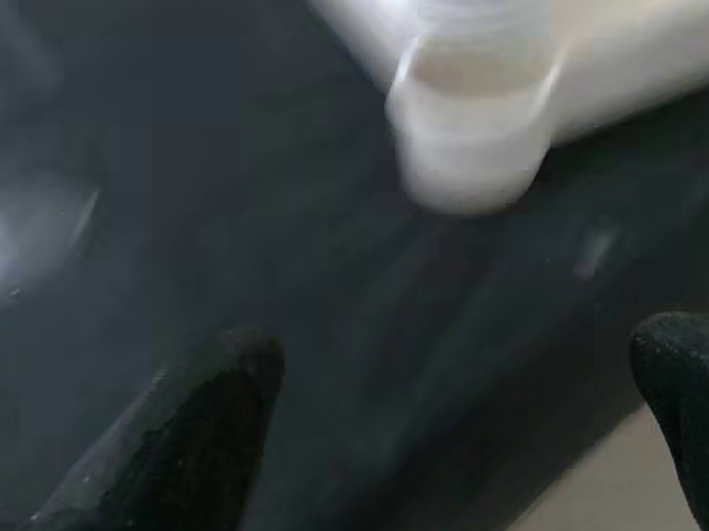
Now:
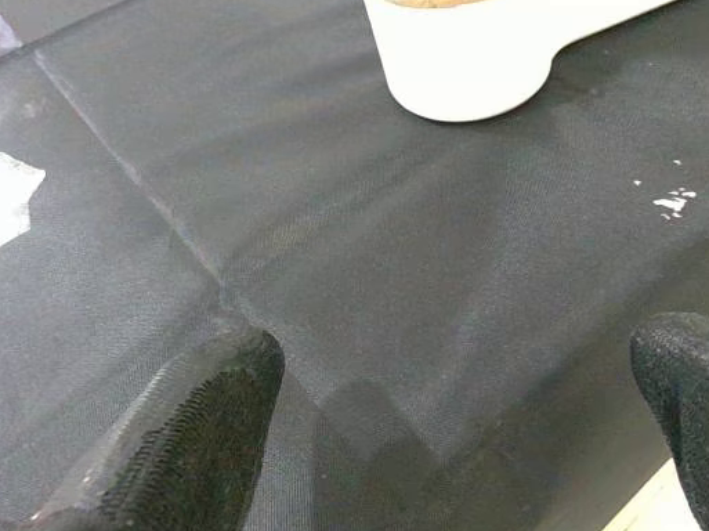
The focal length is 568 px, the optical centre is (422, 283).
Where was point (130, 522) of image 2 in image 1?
on the gripper
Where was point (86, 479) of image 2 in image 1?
on the gripper
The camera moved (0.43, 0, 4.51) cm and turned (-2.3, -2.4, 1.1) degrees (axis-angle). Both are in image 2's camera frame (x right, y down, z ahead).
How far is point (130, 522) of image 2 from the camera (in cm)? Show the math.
In image 1: it moves with the camera, so can't triangulate
Depth by eye: about 5.8 cm
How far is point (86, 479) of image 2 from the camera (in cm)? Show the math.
In image 1: it moves with the camera, so can't triangulate
Depth by eye: about 6.0 cm
